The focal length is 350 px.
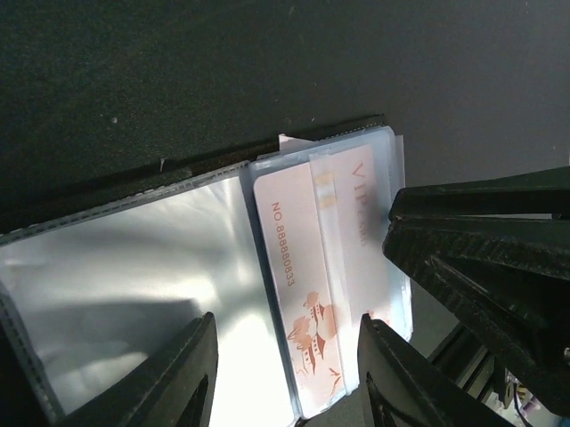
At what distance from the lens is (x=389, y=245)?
4.78 inches

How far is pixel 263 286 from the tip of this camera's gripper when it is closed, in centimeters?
1.6

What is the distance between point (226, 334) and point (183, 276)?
21 millimetres

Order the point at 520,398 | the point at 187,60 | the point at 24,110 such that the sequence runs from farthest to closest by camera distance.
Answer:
the point at 520,398, the point at 187,60, the point at 24,110

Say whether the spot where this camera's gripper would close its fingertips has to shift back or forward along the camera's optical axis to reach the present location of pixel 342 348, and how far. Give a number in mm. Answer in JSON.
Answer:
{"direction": "forward", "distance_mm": 33}

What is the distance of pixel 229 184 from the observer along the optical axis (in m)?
0.093

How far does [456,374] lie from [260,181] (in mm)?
235

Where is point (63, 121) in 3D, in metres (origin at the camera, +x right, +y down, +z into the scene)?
(-0.046, -0.020, 0.072)

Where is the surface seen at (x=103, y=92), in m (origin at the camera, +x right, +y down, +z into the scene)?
(-0.040, -0.027, 0.077)

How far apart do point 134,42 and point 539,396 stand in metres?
0.156

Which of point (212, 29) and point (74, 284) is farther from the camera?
point (212, 29)

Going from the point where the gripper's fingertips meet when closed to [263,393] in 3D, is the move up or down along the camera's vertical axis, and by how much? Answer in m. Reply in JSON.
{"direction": "down", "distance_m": 0.020}

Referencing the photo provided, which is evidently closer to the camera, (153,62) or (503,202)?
(153,62)

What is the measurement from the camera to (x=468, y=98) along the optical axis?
0.732 ft

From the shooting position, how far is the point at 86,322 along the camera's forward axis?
0.245ft

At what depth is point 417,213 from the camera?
0.430 feet

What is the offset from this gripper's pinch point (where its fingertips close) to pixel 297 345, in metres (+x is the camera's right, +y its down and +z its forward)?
(0.003, 0.009, 0.018)

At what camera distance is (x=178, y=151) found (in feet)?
0.297

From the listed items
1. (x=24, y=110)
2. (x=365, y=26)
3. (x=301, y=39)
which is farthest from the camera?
(x=365, y=26)

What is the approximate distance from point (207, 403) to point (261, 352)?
21 millimetres

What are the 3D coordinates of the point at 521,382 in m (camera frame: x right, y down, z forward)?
(0.077, 0.055, 0.113)

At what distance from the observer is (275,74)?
0.364 ft

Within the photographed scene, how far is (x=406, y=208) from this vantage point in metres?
0.132

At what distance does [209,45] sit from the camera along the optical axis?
94mm

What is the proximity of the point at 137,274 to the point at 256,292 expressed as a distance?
3.4 centimetres

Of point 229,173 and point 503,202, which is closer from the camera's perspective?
point 229,173
